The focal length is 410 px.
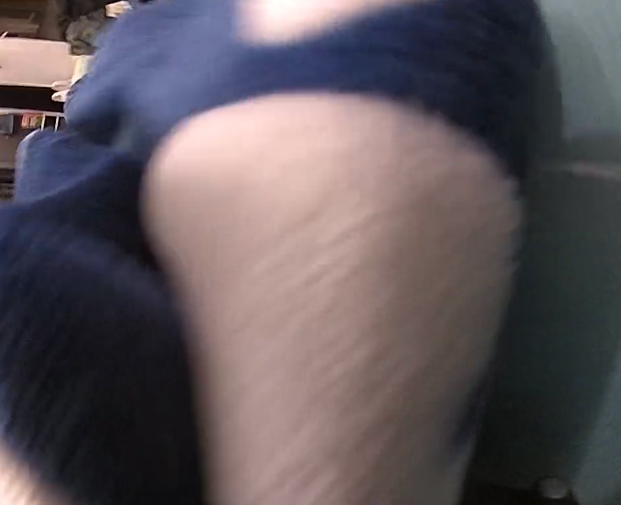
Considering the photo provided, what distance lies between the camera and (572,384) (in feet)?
0.305

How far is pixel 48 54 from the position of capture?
2.322 m

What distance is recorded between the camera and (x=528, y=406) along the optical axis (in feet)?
0.336

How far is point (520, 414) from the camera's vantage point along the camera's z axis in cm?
10.4

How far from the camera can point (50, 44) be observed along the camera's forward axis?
2221 millimetres

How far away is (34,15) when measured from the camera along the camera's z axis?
2588mm

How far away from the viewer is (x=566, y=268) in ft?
0.332

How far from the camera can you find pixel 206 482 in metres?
0.047

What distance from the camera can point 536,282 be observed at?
4.29 inches
